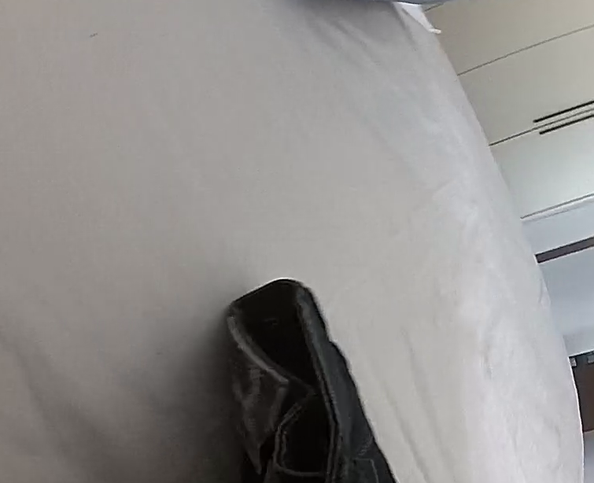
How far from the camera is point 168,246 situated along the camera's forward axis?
0.23 meters

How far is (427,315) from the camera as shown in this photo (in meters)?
0.49

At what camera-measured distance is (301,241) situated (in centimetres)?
32.9

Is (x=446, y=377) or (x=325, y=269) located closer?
(x=325, y=269)

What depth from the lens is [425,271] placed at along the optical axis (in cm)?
52.5

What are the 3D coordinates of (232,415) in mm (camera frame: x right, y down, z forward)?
(-31, 81, 217)

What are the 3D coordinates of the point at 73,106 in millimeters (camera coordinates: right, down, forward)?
(-103, -67, 204)

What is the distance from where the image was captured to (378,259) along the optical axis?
1.408 ft

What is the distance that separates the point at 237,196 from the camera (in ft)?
0.94

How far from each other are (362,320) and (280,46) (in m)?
0.25

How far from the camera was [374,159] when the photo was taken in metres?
0.51

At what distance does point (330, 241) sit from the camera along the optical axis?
363mm

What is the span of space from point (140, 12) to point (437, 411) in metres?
0.42

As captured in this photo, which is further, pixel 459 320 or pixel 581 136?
pixel 581 136

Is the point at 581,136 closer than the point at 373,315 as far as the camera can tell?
No

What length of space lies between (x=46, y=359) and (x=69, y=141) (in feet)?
0.32

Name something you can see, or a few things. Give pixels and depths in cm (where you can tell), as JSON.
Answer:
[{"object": "white bed sheet", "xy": [5, 196], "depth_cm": 16.2}, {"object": "pants", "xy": [288, 353]}]

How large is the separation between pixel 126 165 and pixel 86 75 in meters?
0.05
